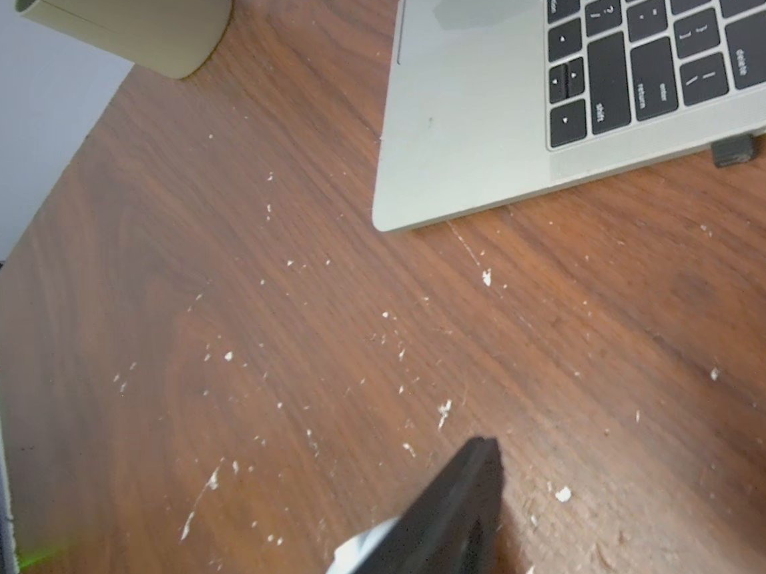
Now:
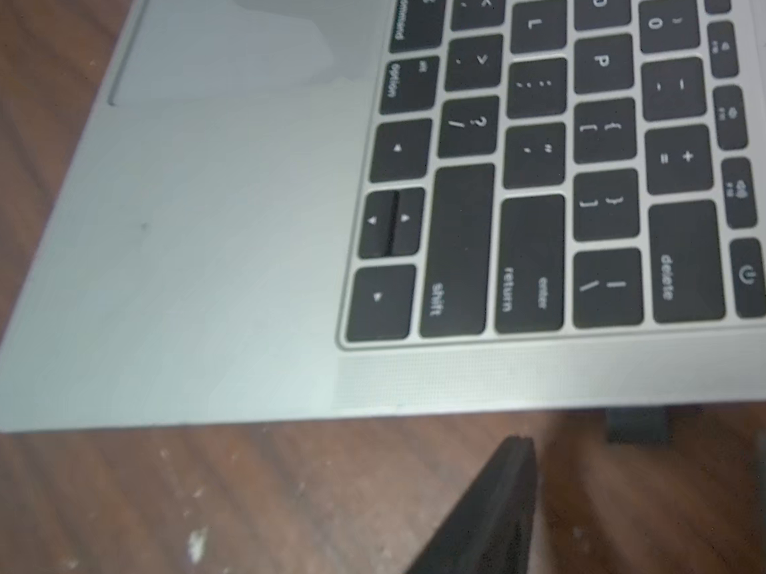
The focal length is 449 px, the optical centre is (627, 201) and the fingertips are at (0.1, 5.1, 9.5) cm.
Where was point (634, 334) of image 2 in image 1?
[723, 99]
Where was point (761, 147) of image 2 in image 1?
out of view
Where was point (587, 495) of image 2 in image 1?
[706, 206]
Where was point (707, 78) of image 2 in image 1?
out of view
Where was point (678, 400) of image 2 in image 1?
[756, 128]
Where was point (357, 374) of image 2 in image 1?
[561, 162]
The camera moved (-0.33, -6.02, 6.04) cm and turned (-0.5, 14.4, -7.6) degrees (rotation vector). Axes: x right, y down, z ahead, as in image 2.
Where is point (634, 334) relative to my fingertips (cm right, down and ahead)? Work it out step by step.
Match in image 1: (723, 99)
Lens distortion: small, but non-square pixels can throw off triangulation
Estimated depth ≈ 10.1 cm
Right of the camera ≈ 0.2 cm
Down from the camera ≈ 2.8 cm
Offset = (right, down, depth) - fingertips = (0.2, 2.8, 10.1) - (0.1, 5.1, 9.5) = (0.1, -2.3, 0.6) cm
Between the fingers? no
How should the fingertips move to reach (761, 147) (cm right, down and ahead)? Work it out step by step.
Match in image 1: out of view, so can't triangulate
Estimated depth ≈ 10.9 cm
Right of the camera = (x - centre x) * depth / focal length = (761 - 627) * 10.9 / 449 = 3.3 cm
Down from the camera = (y - centre y) * depth / focal length = (147 - 201) * 10.9 / 449 = -1.3 cm
Offset = (right, down, depth) - fingertips = (3.3, -1.3, 10.9) - (0.1, 5.1, 9.5) = (3.2, -6.4, 1.4) cm
Between the fingers? no
